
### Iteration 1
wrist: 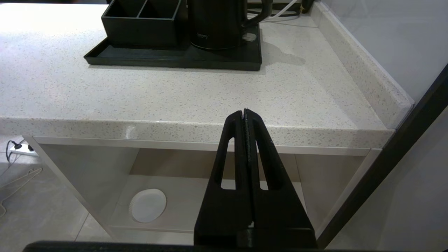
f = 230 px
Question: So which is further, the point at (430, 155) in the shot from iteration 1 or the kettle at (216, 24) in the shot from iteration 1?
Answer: The kettle at (216, 24) in the shot from iteration 1 is more distant.


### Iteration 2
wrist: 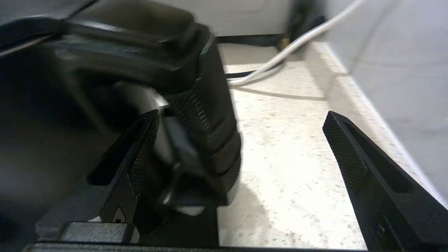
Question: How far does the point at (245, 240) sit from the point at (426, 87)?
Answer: Just about 8.0 inches.

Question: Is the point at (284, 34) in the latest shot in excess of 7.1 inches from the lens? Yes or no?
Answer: Yes.

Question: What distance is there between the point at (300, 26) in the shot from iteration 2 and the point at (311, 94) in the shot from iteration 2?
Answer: roughly 4.1 inches


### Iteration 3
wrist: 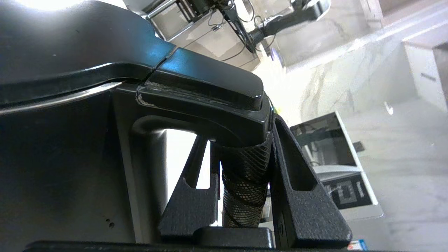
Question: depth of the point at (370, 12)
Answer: Estimated at 59.7 inches.

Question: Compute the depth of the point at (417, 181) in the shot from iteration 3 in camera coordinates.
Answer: Depth: 31.2 inches.

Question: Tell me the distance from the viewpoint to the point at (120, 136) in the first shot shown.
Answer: Its depth is about 14.1 inches.

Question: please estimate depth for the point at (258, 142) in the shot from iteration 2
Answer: Roughly 11.1 inches.

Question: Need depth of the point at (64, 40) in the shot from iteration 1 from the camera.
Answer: Estimated at 21.7 inches.

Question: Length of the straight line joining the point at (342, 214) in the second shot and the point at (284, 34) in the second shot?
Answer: My estimate is 10.3 inches.

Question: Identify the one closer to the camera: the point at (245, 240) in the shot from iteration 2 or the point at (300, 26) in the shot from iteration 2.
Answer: The point at (245, 240) in the shot from iteration 2 is nearer.

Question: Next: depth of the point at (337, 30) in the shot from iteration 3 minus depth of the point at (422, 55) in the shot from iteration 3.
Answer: It's 23.3 inches deeper.

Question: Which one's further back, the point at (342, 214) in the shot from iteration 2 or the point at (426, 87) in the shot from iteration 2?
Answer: The farther one is the point at (342, 214) in the shot from iteration 2.

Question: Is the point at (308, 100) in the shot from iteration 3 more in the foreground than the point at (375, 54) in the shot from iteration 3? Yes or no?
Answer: No.

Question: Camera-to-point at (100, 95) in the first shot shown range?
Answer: The camera is 15.1 inches from the point at (100, 95) in the first shot shown.

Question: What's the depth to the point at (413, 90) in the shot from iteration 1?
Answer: The camera is 11.7 inches from the point at (413, 90) in the shot from iteration 1.

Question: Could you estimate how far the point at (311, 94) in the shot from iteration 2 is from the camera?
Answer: 12.8 inches from the camera.

